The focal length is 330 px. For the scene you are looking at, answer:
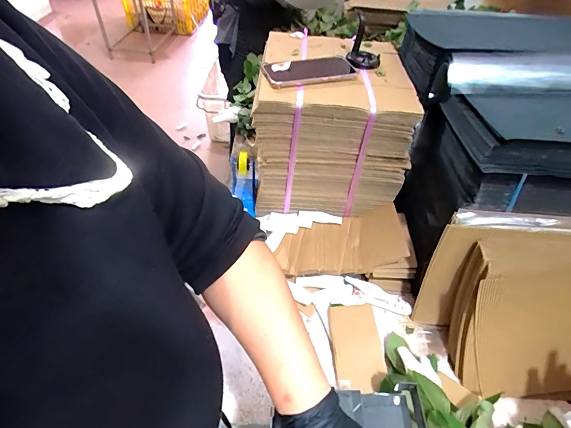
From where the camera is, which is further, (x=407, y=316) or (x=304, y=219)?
(x=304, y=219)

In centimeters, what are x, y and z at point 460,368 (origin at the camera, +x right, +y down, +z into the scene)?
(28.4, 25.1, 54.1)

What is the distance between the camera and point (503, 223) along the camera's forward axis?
0.50m

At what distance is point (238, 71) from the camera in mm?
1349

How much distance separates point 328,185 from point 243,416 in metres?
0.43

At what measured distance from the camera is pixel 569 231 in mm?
506

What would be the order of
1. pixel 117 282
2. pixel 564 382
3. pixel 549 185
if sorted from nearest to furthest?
pixel 117 282 < pixel 549 185 < pixel 564 382

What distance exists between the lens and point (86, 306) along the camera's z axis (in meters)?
0.15

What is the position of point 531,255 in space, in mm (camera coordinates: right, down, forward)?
(369, 63, 499)

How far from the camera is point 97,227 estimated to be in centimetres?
17.0

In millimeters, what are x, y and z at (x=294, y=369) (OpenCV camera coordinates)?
(8, 144, 308)

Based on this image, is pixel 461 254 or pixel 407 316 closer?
pixel 461 254

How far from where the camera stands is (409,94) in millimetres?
609

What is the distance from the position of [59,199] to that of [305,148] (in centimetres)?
48.3

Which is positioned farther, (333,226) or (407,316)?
(333,226)

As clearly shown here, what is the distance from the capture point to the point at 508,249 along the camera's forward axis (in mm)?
498

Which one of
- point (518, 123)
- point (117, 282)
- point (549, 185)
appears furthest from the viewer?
point (518, 123)

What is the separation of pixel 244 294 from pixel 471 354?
43.2 centimetres

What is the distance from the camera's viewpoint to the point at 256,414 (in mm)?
487

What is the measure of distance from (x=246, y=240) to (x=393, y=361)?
0.36m

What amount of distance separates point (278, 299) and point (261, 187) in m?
0.39

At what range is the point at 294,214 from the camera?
707mm

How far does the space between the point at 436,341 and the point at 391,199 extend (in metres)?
0.28
